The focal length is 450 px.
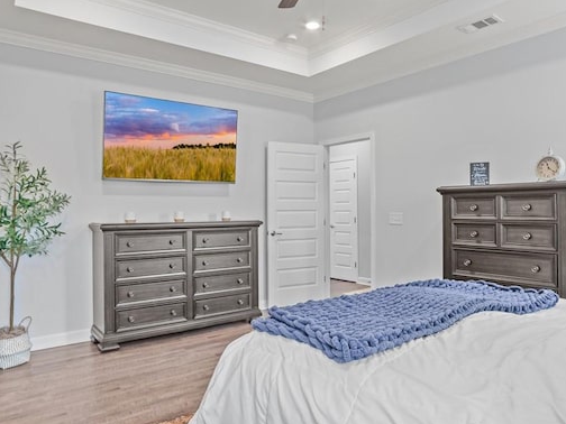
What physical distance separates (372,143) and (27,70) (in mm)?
3401

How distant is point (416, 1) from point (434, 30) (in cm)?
28

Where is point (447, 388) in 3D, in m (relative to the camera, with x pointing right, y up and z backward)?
(0.42, -0.45, -1.14)

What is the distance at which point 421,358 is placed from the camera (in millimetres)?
1284

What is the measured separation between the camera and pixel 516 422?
100 centimetres

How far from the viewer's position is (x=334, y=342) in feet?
4.49

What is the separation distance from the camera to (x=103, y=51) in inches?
162

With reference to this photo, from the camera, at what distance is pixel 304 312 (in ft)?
5.74

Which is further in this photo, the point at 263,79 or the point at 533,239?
the point at 263,79

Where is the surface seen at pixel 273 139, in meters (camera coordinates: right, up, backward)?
(-0.11, 0.87, -5.33)

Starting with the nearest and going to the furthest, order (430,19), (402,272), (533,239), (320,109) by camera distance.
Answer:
(533,239) < (430,19) < (402,272) < (320,109)

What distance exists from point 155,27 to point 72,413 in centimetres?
301

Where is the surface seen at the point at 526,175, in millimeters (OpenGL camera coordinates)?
(1989, 300, -3621)

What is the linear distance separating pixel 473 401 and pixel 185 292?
3.37 metres

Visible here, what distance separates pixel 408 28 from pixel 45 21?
9.79 ft

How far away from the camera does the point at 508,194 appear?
3.15 m

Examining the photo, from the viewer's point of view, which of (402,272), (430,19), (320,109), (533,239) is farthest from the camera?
(320,109)

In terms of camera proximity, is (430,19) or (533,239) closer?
(533,239)

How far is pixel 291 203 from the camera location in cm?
525

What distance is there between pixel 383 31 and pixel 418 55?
0.45 m

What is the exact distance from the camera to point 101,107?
4.15 m

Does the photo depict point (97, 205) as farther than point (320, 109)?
No

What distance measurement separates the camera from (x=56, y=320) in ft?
12.9
